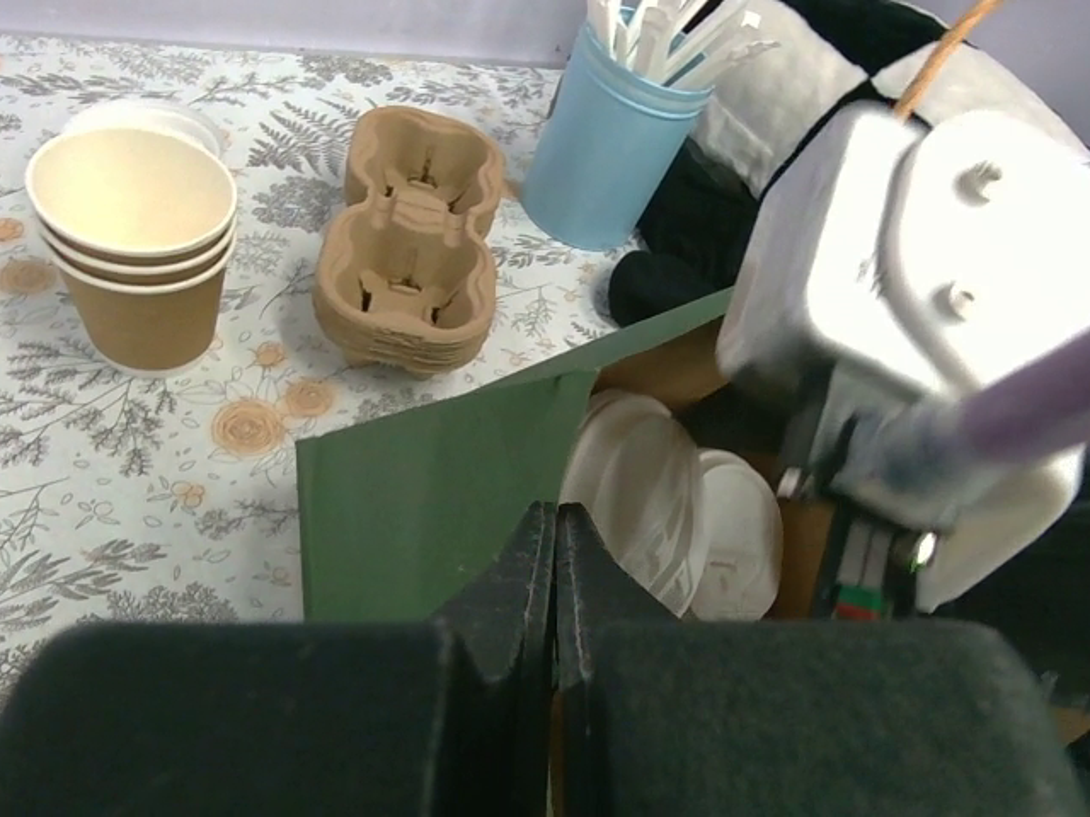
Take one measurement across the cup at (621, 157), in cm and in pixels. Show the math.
Actual size: about 9.9 cm
Edges: (549, 120), (661, 178)
Size in pixels = sqrt((661 - 549)^2 + (178 - 120)^2) = 126 px
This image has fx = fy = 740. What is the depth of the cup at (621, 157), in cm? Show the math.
Distance from the camera = focal length * actual size / size in pixels = 740 * 9.9 / 126 = 58.1 cm
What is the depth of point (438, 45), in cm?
72.4
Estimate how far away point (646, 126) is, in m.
0.533
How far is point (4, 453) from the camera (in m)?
0.371
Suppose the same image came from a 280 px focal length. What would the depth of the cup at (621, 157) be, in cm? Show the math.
Distance from the camera = focal length * actual size / size in pixels = 280 * 9.9 / 126 = 22.0 cm
